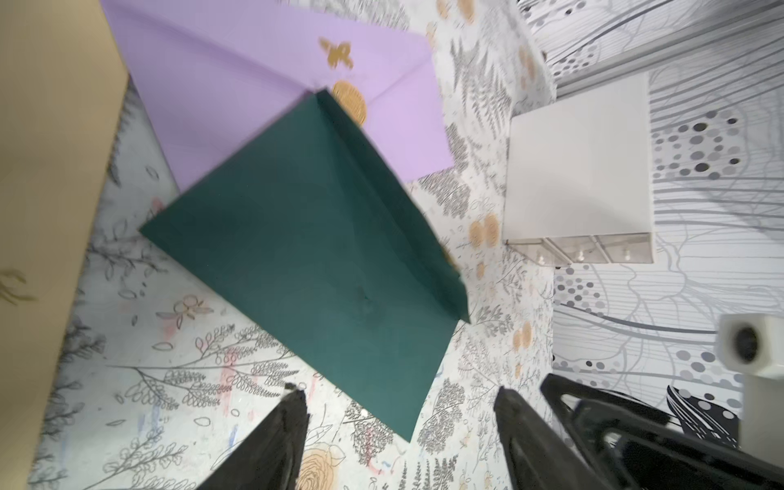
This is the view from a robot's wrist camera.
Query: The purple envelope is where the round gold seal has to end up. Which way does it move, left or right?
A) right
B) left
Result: B
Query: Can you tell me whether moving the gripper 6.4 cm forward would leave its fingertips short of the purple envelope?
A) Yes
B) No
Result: A
